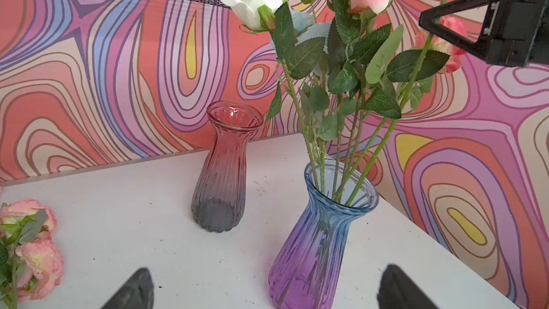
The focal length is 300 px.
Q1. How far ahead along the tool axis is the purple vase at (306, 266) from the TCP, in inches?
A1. 8.8in

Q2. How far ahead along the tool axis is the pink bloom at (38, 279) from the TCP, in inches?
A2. 7.9in

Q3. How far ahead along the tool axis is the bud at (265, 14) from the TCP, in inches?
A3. 7.3in

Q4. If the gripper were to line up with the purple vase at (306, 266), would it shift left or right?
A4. right

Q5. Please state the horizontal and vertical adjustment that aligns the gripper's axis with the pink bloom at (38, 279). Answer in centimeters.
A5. 29.2cm to the left and 26.4cm down

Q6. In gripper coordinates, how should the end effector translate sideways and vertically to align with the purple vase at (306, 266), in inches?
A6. 2.5in to the right and 10.9in down

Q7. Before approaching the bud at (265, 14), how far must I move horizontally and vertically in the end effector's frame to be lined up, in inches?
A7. 0.2in to the right and 2.0in up

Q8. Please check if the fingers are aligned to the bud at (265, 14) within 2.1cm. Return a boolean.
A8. false

